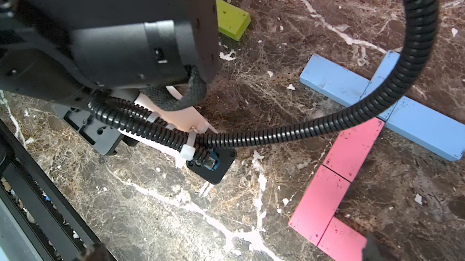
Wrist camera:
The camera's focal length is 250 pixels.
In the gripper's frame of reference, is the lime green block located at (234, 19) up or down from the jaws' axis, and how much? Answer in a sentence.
Move 0.046 m up.
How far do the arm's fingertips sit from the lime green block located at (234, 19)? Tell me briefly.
Estimated at 0.252 m.
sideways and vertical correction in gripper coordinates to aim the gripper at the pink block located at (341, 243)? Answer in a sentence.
You'd move 0.092 m right and 0.103 m down.
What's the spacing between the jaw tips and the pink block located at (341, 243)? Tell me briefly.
0.161 m in a straight line.
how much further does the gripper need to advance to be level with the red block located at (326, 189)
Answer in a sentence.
That'd be 0.112 m.
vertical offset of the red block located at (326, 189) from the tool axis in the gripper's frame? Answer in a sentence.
Shift 0.073 m down.
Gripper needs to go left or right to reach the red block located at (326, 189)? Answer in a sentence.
For the red block located at (326, 189), it's right.
